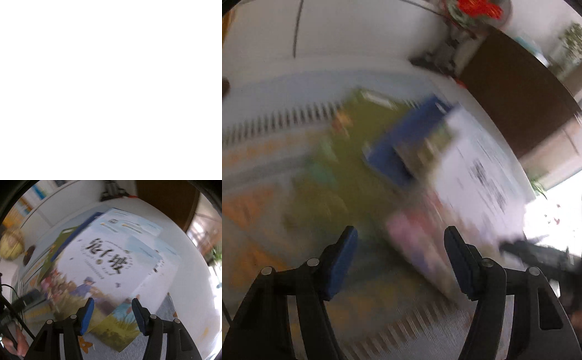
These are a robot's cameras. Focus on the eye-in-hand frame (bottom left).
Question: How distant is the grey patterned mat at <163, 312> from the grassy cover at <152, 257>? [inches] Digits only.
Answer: 3.8

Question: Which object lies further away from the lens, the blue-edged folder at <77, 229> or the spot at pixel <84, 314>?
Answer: blue-edged folder at <77, 229>

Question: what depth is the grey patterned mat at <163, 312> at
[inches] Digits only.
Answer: 4.5

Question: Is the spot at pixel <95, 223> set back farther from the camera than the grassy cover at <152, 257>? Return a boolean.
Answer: true

